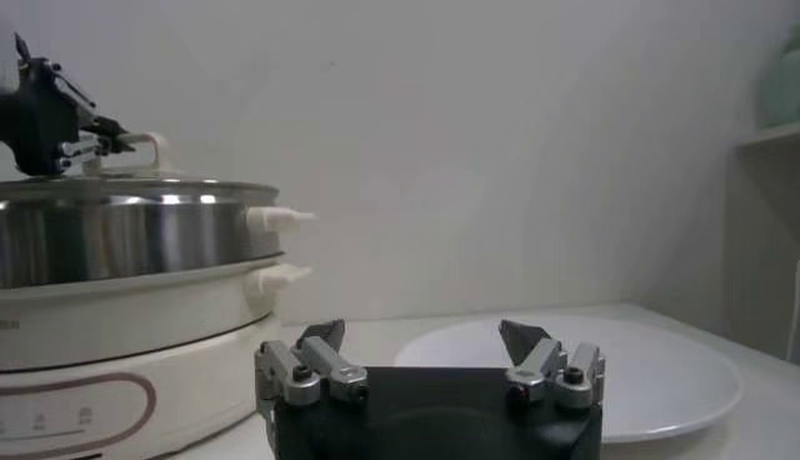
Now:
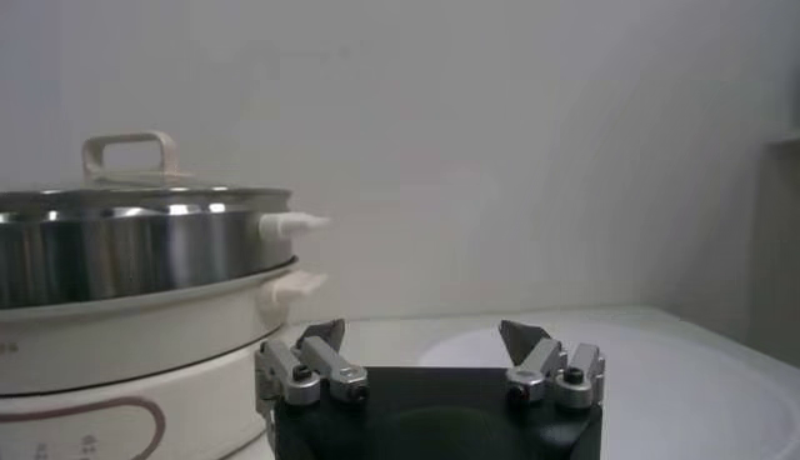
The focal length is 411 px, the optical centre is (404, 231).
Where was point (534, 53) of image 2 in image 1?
[514, 60]
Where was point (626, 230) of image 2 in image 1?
[606, 229]
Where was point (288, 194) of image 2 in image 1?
[274, 191]
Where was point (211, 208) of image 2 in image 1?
[202, 199]
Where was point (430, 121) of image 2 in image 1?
[415, 126]
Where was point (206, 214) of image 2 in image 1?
[197, 204]
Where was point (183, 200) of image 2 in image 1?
[175, 191]
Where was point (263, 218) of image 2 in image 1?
[250, 210]
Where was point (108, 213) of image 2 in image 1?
[104, 200]
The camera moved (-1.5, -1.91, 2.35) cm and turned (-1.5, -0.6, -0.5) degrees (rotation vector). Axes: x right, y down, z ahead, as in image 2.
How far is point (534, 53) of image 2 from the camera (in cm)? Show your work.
Match in image 1: (514, 60)
Lens distortion: small
With the camera's turn undone = (514, 60) rotated by (1.5, 0.6, 0.5) degrees = (521, 48)
Disparity in x = 521 − 534 = -13 px
Pixels from centre = 521 − 404 = 117 px
Depth = (focal length × move right − pixels from centre × move ahead) / disparity = (411 × (-1.5) − 117 × 2.35) / (-13) = (-616.5 − 274.95) / (-13) = -891.45 / (-13) = 68.6 cm
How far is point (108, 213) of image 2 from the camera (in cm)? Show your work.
Match in image 1: (104, 200)
Lens distortion: small
With the camera's turn undone = (104, 200) rotated by (1.5, 0.6, 0.5) degrees = (110, 187)
Disparity in y = 187 − 213 = -26 px
Pixels from centre = 187 − 231 = -44 px
Depth = (focal length × move down − pixels from centre × move ahead) / disparity = (411 × (-1.91) − (-44) × 2.35) / (-26) = (-785.01 − (-103.4)) / (-26) = -681.61 / (-26) = 26.2 cm
